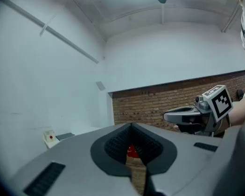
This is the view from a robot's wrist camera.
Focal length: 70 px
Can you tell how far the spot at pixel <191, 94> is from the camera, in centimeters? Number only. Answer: 114.7
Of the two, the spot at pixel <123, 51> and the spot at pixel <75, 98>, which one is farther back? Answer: spot at pixel <123, 51>
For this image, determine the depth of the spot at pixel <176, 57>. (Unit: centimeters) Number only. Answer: 117.6
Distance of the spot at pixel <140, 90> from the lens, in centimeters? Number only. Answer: 166.0
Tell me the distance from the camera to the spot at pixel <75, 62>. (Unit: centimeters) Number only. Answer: 114.8
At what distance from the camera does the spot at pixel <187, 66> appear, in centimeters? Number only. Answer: 108.6
